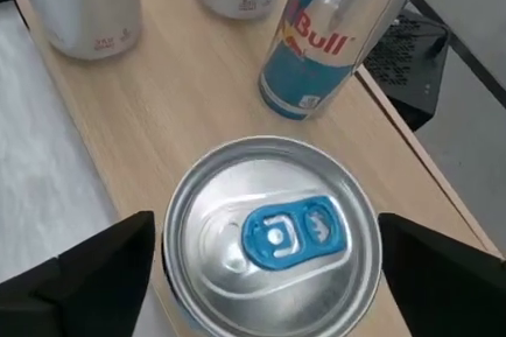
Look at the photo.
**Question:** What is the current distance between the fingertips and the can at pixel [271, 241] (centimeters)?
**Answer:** 1.0 centimeters, roughly.

